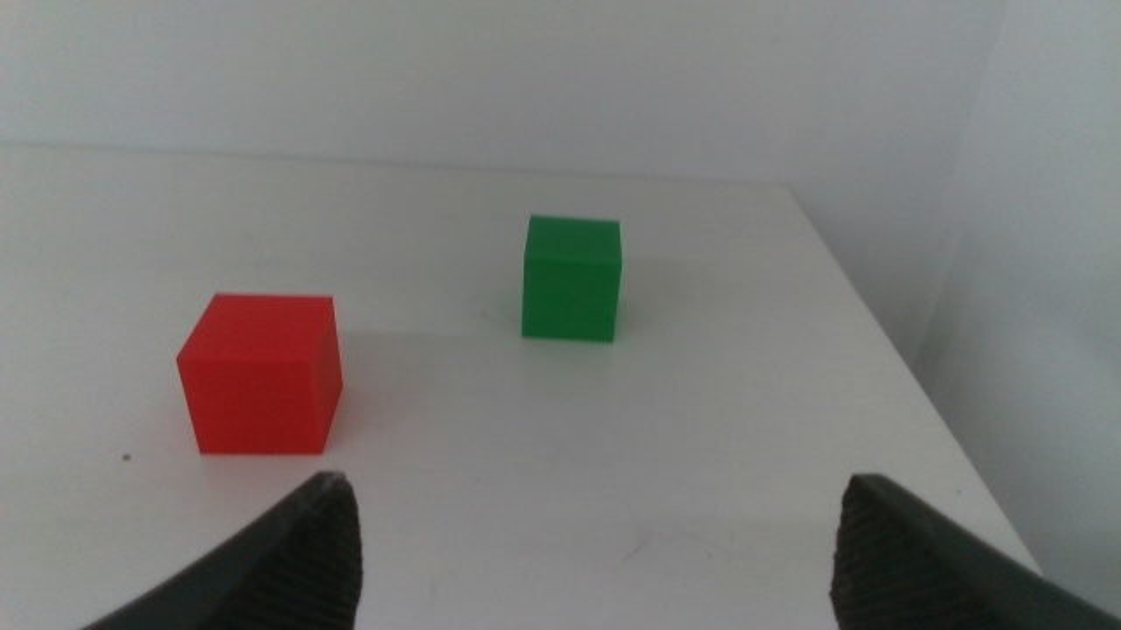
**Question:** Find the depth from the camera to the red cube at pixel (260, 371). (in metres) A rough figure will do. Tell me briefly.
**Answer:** Maybe 0.32 meters.

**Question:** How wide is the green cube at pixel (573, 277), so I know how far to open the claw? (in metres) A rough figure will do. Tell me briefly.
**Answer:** Just about 0.05 meters.

